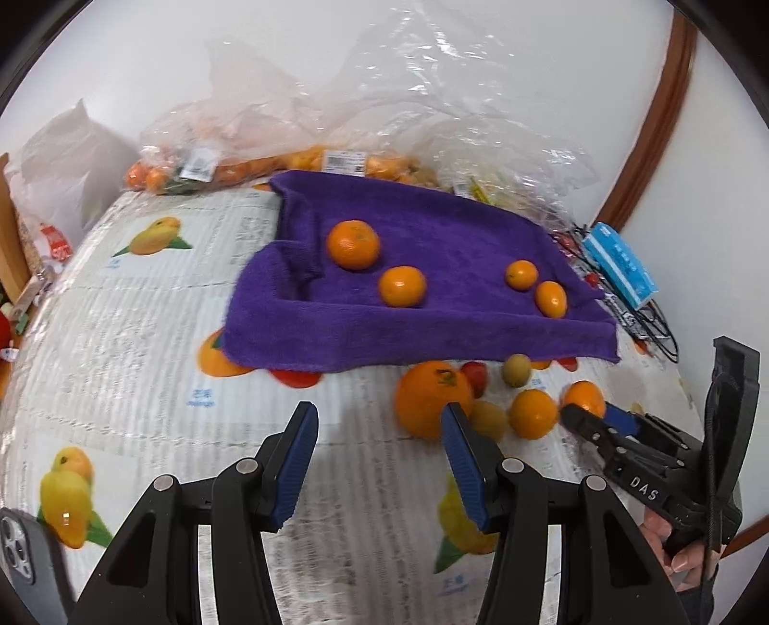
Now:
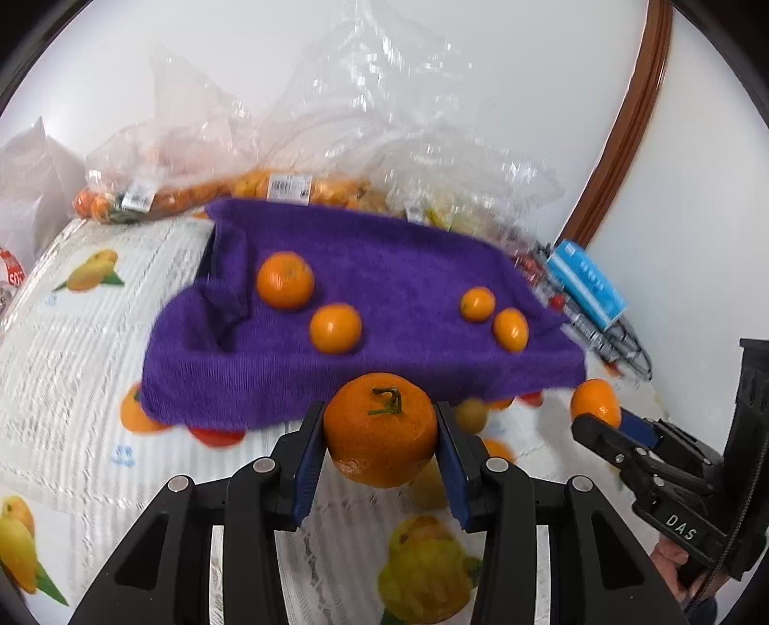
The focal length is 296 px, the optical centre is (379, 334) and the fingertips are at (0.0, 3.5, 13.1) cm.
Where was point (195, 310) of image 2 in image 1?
[279, 265]
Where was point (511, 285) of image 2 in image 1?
[551, 261]
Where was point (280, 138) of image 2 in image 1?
[338, 117]
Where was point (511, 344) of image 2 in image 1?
[551, 312]
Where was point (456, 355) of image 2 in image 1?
[505, 317]
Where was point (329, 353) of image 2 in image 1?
[397, 306]
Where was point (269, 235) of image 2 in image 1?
[332, 205]
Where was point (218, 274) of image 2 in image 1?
[290, 237]
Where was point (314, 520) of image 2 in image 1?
[385, 451]
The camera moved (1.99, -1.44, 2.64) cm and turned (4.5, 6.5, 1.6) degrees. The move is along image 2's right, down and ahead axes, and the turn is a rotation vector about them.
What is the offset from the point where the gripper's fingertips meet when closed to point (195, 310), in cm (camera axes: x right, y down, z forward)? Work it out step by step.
In image 1: (279, 265)
Lens distortion: too large to triangulate
Estimated depth ≈ 14.4 cm
Right of the camera ≈ -10.4 cm
Down from the camera ≈ -1.3 cm
From the fingertips = (right, down, depth) - fingertips = (-10.4, -1.3, 14.4) - (0.0, 3.5, 13.1) = (-10.4, -4.8, 1.3) cm
If I closed now, would that point be between the fingertips? no
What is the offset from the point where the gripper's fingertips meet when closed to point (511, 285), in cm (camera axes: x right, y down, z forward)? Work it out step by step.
In image 1: (551, 261)
Lens distortion: too large to triangulate
Estimated depth ≈ 32.3 cm
Right of the camera ≈ 15.7 cm
Down from the camera ≈ -5.7 cm
From the fingertips = (right, down, depth) - fingertips = (15.7, -5.7, 32.3) - (0.0, 3.5, 13.1) = (15.7, -9.2, 19.2) cm
If I closed now, would that point be between the fingertips? no
